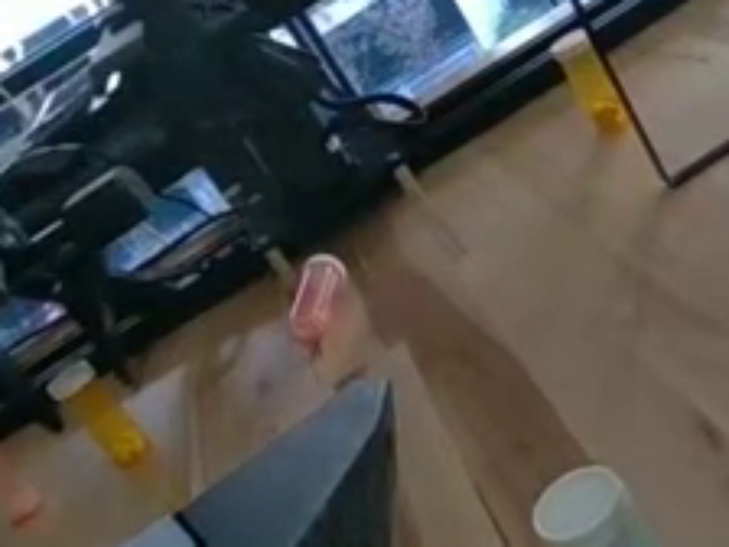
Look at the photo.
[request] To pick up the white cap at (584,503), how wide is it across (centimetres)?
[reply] Probably around 2.6 cm.
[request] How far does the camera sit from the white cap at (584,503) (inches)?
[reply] Maybe 11.2 in.
